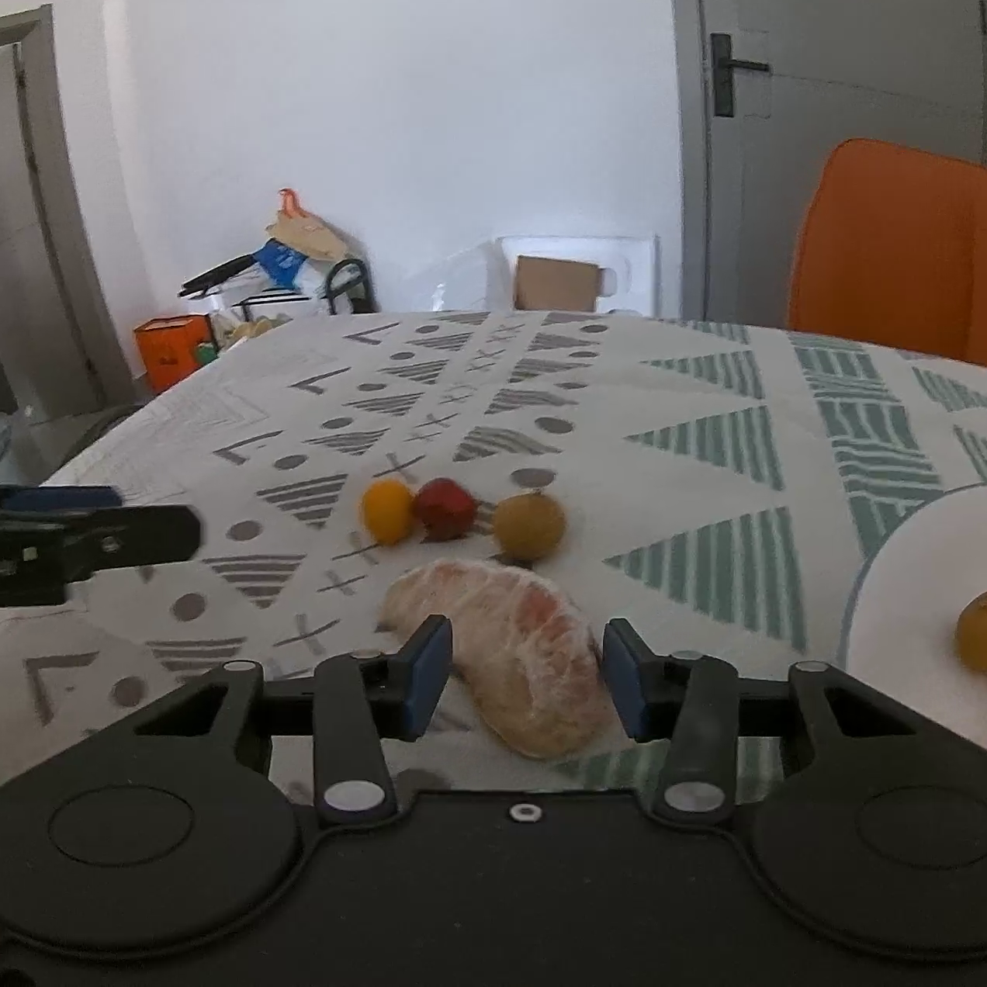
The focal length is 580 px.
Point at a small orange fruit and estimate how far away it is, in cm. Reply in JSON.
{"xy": [387, 510], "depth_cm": 22.7}
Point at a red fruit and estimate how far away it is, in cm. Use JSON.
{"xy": [445, 508], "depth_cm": 22.4}
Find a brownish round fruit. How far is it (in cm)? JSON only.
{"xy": [529, 526], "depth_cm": 20.9}
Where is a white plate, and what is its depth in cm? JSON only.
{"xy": [975, 538], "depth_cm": 15.8}
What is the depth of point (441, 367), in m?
0.365
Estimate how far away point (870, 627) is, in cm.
13.2
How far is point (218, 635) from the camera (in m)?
0.195
